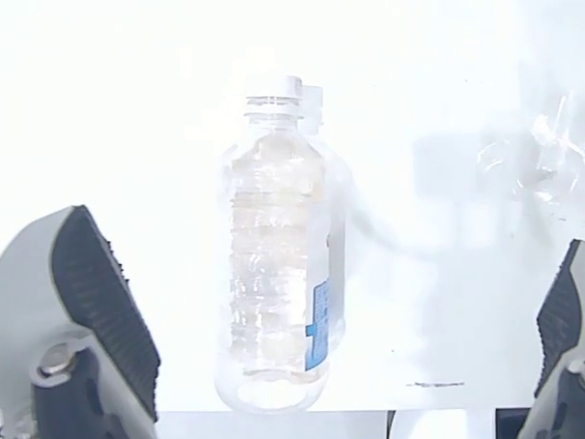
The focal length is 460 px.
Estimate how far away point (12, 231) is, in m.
0.313
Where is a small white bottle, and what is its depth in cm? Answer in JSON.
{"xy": [274, 180], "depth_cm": 21.2}
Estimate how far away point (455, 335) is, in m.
0.295
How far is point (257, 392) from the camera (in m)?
0.234
